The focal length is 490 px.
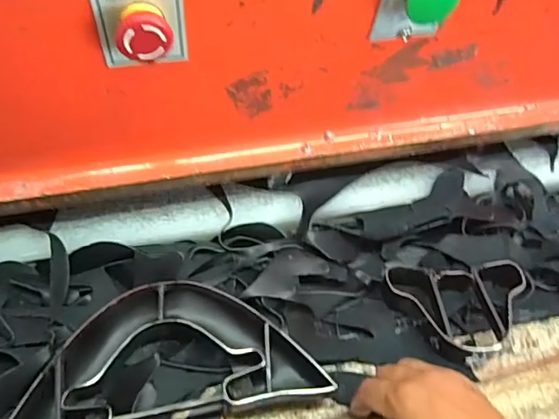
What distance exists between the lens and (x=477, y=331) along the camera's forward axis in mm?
490

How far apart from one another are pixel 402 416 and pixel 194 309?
204 millimetres

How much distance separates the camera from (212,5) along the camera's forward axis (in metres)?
0.33

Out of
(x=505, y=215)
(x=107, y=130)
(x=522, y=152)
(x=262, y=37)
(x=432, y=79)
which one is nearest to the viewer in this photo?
(x=262, y=37)

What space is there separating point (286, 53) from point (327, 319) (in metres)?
0.26

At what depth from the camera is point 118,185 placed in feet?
1.49

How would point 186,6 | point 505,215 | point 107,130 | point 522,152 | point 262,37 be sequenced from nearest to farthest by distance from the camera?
point 186,6, point 262,37, point 107,130, point 505,215, point 522,152

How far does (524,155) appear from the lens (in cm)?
58.4

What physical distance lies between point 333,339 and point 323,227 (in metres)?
0.12

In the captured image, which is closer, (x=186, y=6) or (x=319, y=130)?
(x=186, y=6)

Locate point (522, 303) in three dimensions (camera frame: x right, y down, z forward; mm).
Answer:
(238, 91, 496)

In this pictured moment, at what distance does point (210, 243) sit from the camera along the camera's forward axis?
1.626 ft

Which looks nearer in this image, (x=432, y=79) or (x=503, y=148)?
(x=432, y=79)

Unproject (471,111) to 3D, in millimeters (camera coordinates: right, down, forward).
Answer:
(214, -110, 541)

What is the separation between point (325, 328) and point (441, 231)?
173mm

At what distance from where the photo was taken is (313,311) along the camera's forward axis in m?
0.48

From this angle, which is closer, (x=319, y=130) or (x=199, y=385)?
(x=199, y=385)

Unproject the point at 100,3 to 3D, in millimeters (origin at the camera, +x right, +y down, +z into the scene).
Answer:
(-118, -135, 304)

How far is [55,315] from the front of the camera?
1.500 feet

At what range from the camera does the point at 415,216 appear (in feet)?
1.70

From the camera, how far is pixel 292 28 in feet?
1.21

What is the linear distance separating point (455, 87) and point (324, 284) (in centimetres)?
24.2

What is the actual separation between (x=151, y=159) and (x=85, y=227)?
10.1cm
